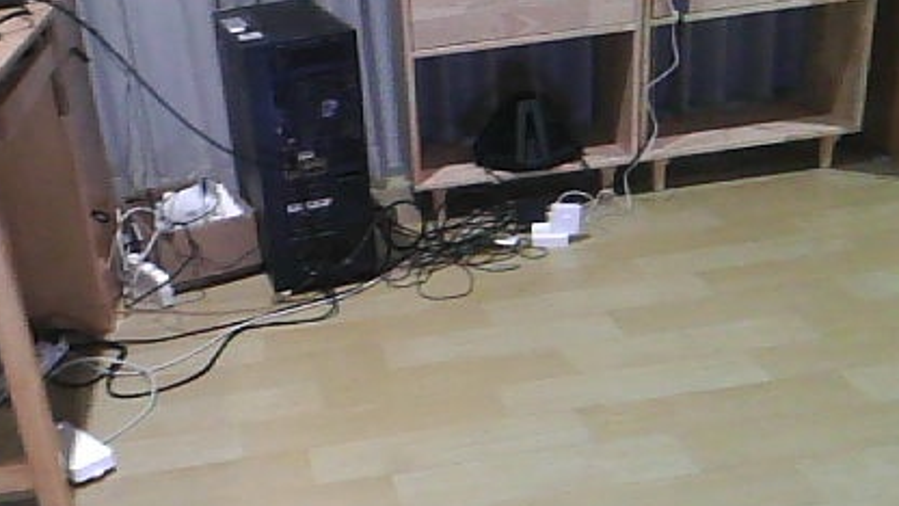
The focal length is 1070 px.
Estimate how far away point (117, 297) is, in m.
2.552
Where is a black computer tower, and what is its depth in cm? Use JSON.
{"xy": [290, 63], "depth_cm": 229.8}
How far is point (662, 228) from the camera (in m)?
2.652
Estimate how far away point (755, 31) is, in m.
3.060
